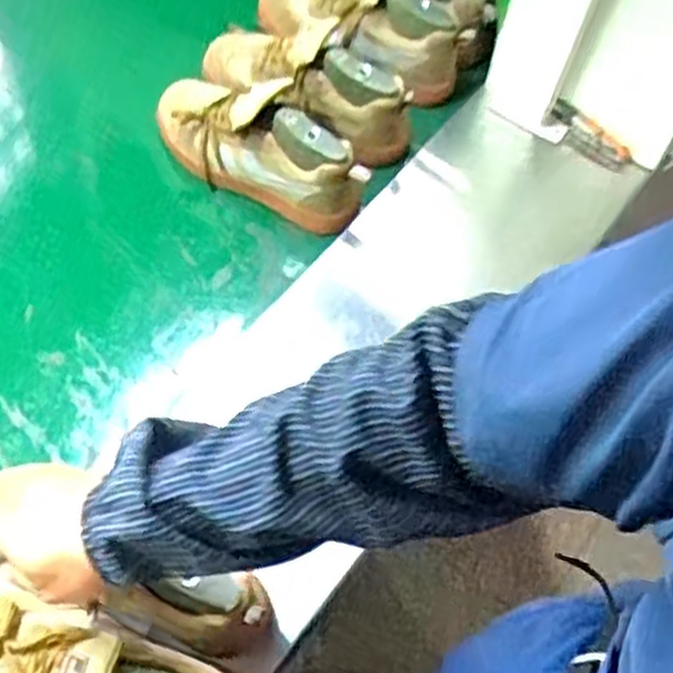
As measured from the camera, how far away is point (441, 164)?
1.122 m

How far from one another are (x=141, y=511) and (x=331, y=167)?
19.38 inches

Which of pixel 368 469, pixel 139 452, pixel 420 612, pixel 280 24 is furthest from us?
pixel 420 612

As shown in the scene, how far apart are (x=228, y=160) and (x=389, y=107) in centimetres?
18.5

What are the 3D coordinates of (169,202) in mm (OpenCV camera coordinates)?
(-193, -154, 958)

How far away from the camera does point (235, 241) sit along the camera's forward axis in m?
0.931

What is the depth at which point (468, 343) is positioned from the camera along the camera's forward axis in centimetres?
42.3

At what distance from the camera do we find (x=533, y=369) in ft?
1.234

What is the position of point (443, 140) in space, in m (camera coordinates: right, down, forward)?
(0.132, -0.244, 1.058)

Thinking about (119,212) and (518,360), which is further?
(119,212)

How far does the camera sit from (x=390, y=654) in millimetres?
1234

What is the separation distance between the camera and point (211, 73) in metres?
1.003

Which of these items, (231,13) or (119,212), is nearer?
(119,212)

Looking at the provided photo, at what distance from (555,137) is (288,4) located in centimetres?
35.3

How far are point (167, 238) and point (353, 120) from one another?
24.5 centimetres

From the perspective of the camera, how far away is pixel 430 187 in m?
1.191

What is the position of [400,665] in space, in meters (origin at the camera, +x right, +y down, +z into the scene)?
(0.092, 0.481, 1.237)

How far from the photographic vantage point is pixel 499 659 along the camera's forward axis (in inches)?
23.03

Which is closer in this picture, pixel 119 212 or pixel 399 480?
pixel 399 480

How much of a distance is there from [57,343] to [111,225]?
5.71 inches

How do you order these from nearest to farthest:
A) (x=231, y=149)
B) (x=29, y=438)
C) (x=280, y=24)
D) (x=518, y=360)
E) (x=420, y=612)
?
(x=518, y=360) < (x=29, y=438) < (x=231, y=149) < (x=280, y=24) < (x=420, y=612)

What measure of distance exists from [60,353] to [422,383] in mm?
552

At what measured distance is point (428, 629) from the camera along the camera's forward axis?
3.986 feet
